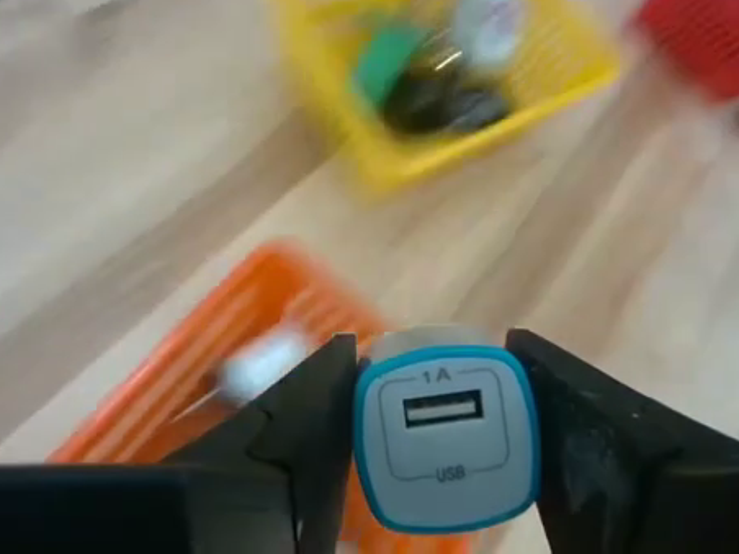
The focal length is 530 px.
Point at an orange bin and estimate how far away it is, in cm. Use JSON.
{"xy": [205, 373], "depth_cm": 18.2}
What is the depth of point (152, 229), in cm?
22.6
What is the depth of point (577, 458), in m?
0.074
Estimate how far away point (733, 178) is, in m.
0.364
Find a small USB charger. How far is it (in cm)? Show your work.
Location: (445, 440)
Edge pixels: (355, 431), (538, 431)
Apparent size = 538 - 355 = 183 px
Physical size: about 2.9 cm
Depth = focal length * physical size / apparent size = 530 * 2.9 / 183 = 8.4 cm
